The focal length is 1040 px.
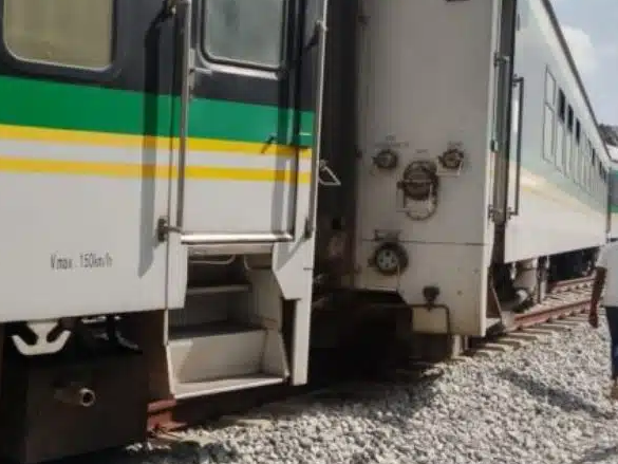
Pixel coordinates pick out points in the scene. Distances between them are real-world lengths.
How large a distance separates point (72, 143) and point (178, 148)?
25.6 inches

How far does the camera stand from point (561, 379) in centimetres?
933

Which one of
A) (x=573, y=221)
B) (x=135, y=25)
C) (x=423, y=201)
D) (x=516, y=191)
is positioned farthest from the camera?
(x=573, y=221)

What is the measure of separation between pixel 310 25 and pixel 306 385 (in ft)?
10.4

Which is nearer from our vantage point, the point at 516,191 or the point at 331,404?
the point at 331,404

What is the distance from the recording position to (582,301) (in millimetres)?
15357

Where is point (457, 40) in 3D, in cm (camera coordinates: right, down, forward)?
(103, -133, 729)

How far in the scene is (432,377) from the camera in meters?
8.54

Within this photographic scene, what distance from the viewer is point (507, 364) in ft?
31.5

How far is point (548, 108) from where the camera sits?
11689 mm

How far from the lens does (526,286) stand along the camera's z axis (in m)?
11.4

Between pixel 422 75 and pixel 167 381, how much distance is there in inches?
126

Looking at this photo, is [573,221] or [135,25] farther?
[573,221]

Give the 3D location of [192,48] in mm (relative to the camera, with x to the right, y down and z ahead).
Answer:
(-588, -929, 5246)

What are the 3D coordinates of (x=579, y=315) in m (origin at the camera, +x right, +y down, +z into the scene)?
(3.77, 1.17, 14.64)

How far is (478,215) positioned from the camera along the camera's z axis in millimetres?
7208

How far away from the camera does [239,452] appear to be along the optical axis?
5.86 metres

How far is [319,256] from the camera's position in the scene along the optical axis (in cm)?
766

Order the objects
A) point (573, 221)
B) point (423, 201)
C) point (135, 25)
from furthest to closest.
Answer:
1. point (573, 221)
2. point (423, 201)
3. point (135, 25)

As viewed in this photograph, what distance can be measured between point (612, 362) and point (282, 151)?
433cm

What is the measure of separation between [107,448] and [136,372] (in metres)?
0.51

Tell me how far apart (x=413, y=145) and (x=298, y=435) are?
2.34 m

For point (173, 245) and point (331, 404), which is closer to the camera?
point (173, 245)
